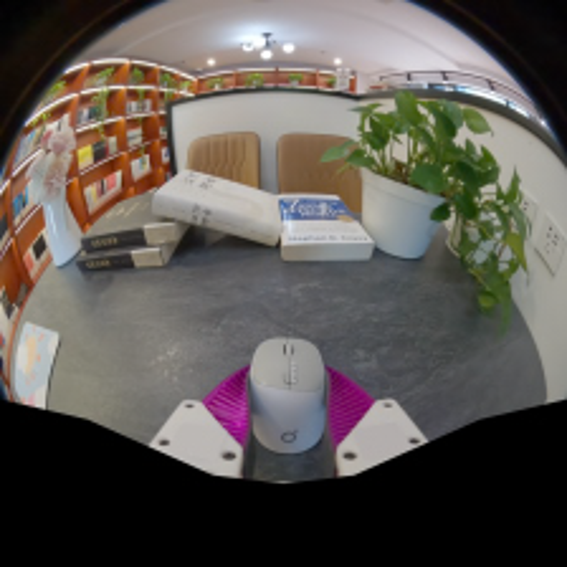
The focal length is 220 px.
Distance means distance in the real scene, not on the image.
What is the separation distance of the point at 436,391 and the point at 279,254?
0.937 ft

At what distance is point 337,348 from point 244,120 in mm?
1287

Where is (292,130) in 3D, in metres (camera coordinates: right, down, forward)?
(0.047, -0.873, 1.049)

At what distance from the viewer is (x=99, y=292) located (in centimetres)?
26.8

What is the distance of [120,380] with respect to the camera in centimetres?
17.0

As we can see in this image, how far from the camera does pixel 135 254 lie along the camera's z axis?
0.978ft

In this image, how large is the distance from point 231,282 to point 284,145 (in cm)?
76.1

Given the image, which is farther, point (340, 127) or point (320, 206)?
point (340, 127)

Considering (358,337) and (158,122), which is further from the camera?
(158,122)

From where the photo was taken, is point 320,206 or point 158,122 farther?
point 158,122

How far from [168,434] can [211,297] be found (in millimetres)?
211

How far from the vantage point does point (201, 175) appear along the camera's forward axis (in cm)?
37.2

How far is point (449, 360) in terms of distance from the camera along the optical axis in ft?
0.631

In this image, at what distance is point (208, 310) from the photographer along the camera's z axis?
25.3cm

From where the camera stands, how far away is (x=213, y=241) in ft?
1.199

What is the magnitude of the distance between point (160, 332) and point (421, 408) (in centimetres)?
29.2

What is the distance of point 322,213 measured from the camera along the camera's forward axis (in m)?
0.385

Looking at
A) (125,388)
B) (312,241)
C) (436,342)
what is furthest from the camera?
(312,241)

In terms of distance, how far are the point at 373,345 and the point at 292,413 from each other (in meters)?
0.139

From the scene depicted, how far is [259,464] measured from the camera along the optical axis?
0.130 m

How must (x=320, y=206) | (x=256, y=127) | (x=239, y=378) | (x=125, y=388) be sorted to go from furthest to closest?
(x=256, y=127)
(x=320, y=206)
(x=125, y=388)
(x=239, y=378)

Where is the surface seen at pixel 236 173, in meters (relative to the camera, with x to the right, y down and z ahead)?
(-0.251, -0.579, 1.055)

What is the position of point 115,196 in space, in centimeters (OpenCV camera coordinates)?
(-169.5, -86.9, 158.7)
